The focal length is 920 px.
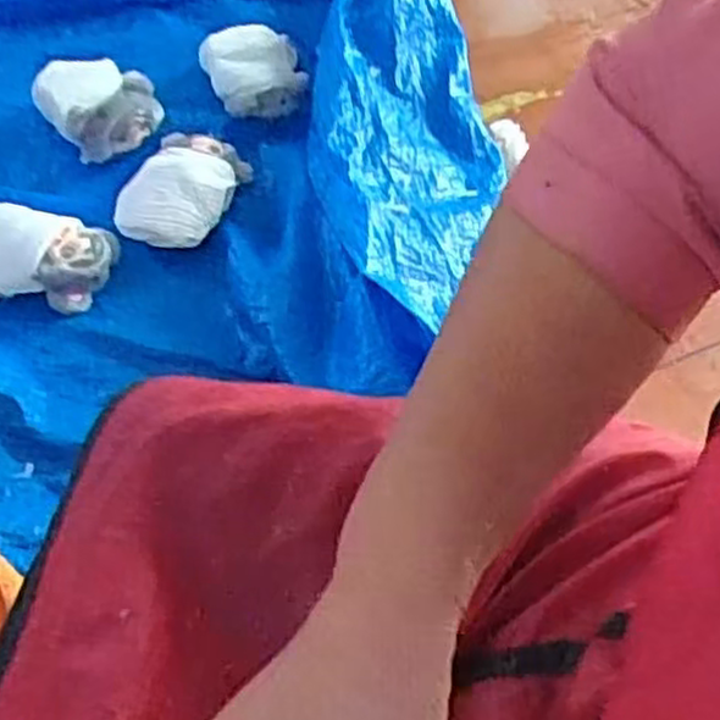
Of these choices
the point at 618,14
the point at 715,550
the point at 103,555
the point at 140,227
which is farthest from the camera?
the point at 618,14

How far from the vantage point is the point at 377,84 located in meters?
1.14

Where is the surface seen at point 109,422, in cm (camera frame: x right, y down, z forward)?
(-13.7, 3.4, 50.4)

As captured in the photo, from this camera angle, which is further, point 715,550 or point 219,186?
point 219,186

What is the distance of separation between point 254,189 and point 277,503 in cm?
70.1

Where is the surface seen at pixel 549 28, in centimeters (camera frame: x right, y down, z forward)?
(27.0, -47.1, 132.3)

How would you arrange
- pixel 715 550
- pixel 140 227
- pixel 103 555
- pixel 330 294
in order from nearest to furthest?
pixel 715 550 < pixel 103 555 < pixel 330 294 < pixel 140 227

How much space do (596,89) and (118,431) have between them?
0.31 meters

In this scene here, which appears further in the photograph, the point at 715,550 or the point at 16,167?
the point at 16,167

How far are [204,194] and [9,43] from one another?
15.68 inches

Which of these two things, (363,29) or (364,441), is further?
(363,29)

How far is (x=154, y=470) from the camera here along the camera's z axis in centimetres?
47.0

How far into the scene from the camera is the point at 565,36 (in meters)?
1.33

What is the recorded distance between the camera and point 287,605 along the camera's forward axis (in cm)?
44.3

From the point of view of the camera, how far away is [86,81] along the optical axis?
1.09m

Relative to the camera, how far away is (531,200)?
0.33 m

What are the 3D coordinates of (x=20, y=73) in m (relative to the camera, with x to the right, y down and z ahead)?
(-0.435, -0.366, 1.198)

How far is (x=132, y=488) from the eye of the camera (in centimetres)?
46.8

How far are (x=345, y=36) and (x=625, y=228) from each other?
92.7cm

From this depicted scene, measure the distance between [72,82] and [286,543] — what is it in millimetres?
815

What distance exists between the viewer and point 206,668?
427mm

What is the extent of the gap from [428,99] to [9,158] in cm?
50.8

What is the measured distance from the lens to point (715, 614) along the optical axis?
0.24 meters
